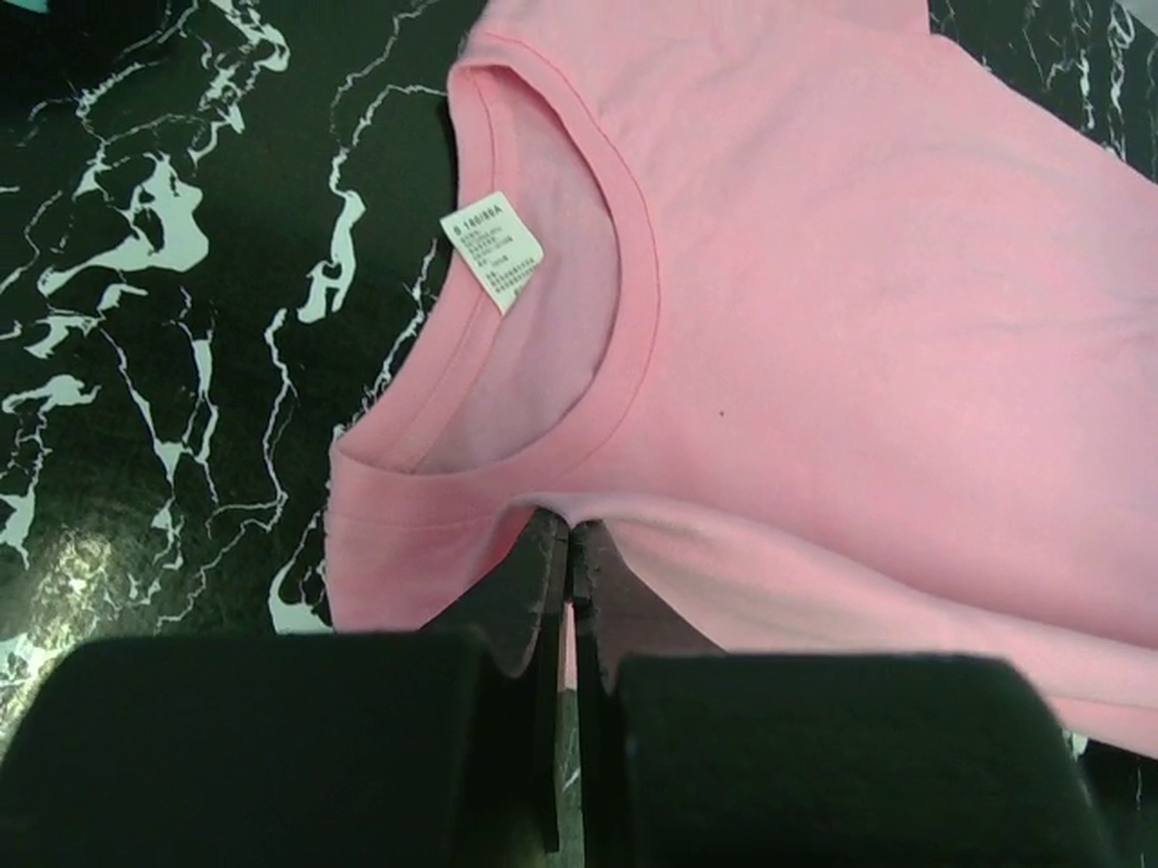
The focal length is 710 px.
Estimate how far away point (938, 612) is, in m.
0.315
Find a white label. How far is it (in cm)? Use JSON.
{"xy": [500, 252], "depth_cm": 26.7}
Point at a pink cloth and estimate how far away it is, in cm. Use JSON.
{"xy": [825, 344], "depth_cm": 33.3}
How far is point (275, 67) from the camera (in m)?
0.249
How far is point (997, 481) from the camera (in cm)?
36.6
